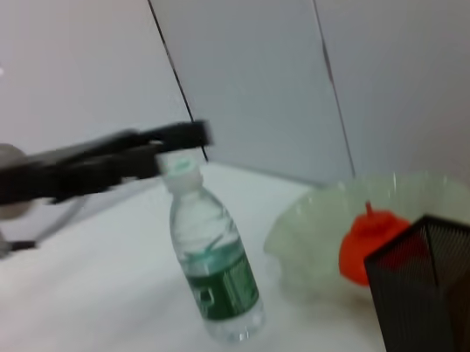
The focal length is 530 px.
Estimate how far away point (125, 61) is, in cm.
91.1
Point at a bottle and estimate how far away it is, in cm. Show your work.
Location: (204, 234)
Opposite edges: (176, 161), (243, 339)
Size in the image = √((243 - 176)² + (339 - 161)²) = 190 px
True size ≈ 18.2 cm
Depth = focal length × true size / size in the image = 530 × 18.2 / 190 = 50.8 cm
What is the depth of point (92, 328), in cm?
60.0
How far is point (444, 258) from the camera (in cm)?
41.1
